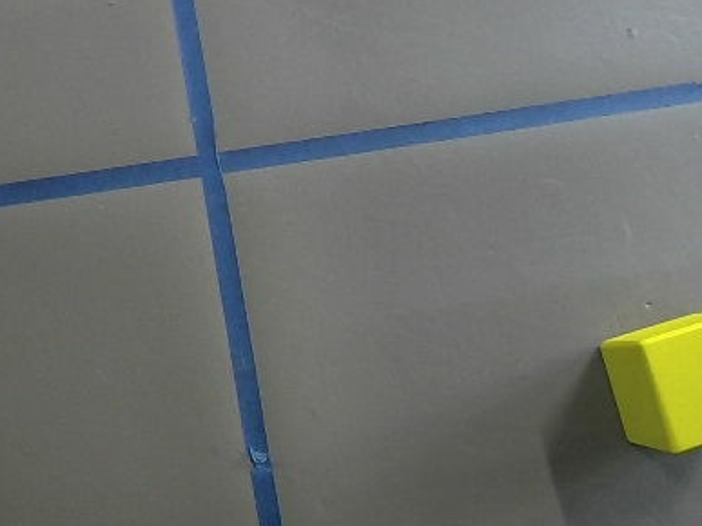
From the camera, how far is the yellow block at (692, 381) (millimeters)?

337 millimeters.

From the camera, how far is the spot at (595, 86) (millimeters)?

403 millimeters.

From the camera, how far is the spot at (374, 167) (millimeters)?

392 millimeters.

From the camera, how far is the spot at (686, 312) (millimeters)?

392 millimeters.

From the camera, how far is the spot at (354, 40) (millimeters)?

398 millimeters.

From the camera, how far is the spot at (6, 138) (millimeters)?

383 millimeters.

